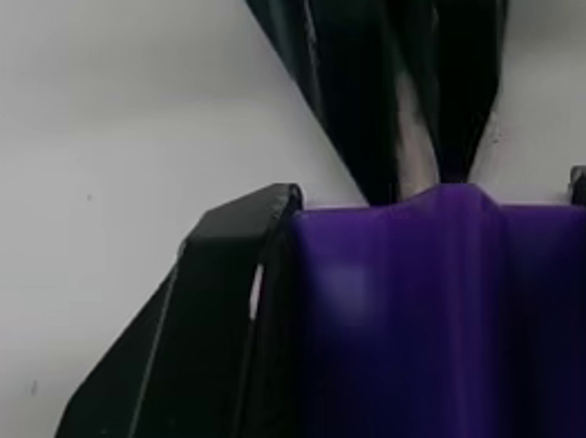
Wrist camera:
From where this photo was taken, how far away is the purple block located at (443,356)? 8.0cm
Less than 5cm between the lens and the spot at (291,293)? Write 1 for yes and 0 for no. 0
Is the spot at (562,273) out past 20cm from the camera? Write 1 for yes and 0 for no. 0
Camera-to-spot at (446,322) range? 8.0cm
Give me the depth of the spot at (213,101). 10.7cm
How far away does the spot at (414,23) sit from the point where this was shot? 8.9cm
